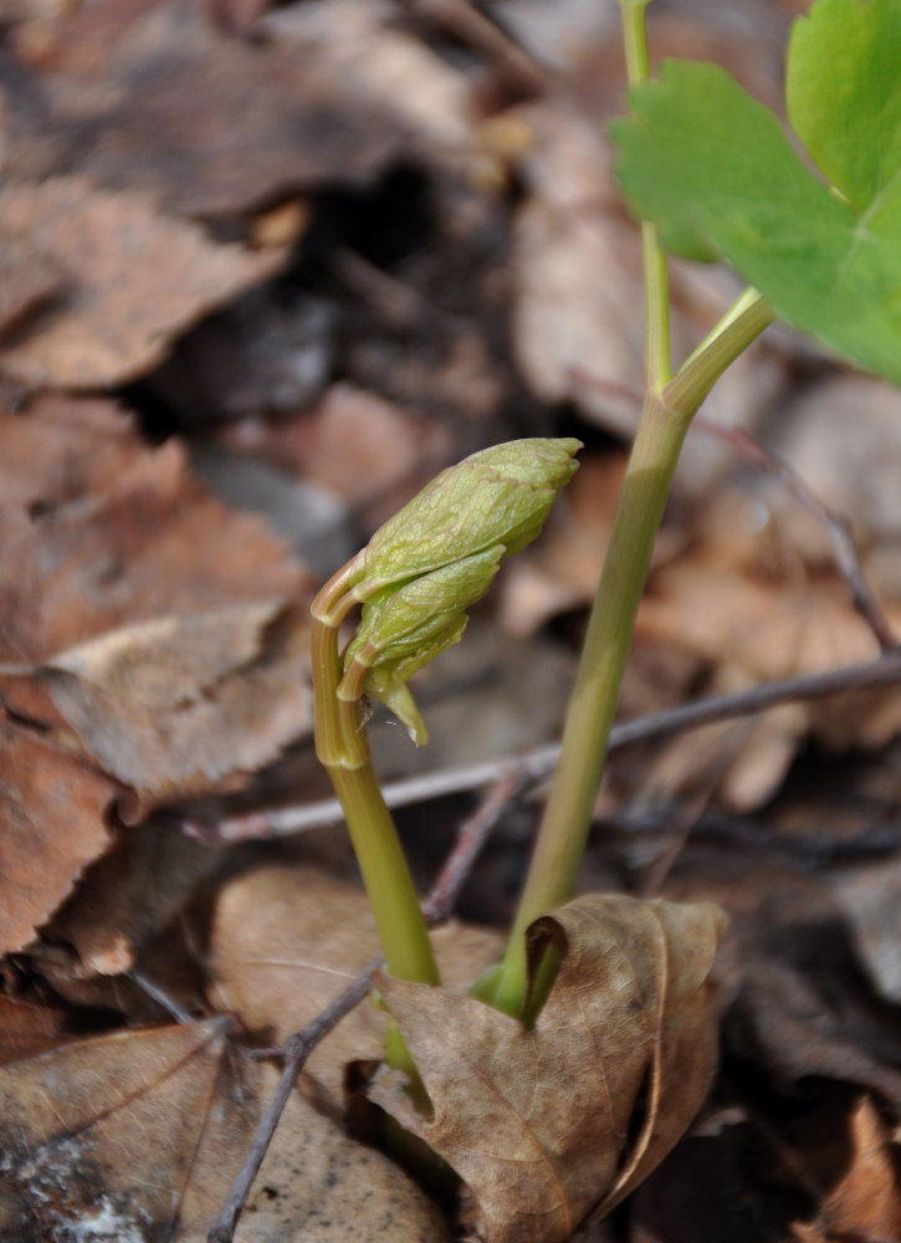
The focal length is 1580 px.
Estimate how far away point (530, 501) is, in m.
0.168
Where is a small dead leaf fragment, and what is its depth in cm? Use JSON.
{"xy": [315, 961], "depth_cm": 23.1}
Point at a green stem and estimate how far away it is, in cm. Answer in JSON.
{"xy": [617, 634], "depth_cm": 19.0}
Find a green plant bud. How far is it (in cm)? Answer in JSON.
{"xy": [470, 511], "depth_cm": 16.9}
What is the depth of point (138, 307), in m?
0.301
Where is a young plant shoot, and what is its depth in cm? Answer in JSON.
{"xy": [409, 638], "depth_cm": 17.6}
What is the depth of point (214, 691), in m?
0.256
